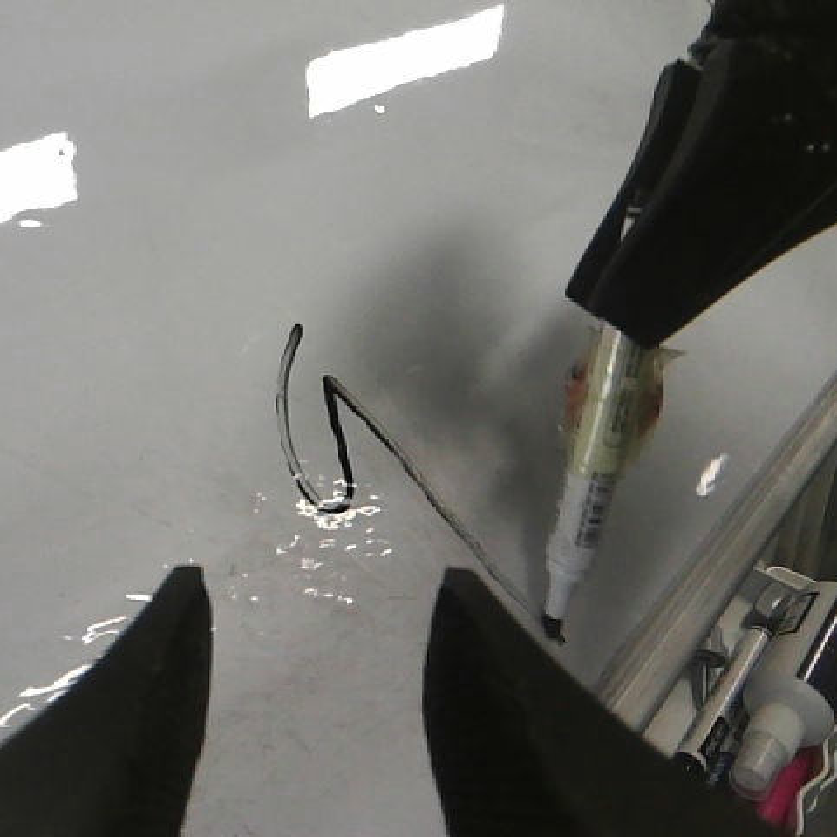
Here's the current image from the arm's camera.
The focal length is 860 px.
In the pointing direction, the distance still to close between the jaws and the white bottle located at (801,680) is 24.9 cm.
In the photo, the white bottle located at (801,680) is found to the right of the gripper.
